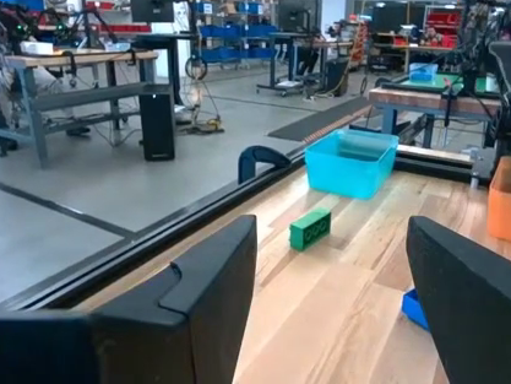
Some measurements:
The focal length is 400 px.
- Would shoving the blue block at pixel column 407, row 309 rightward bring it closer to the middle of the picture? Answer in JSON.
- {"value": "no"}
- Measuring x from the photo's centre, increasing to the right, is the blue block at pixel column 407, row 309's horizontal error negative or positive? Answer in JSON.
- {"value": "positive"}
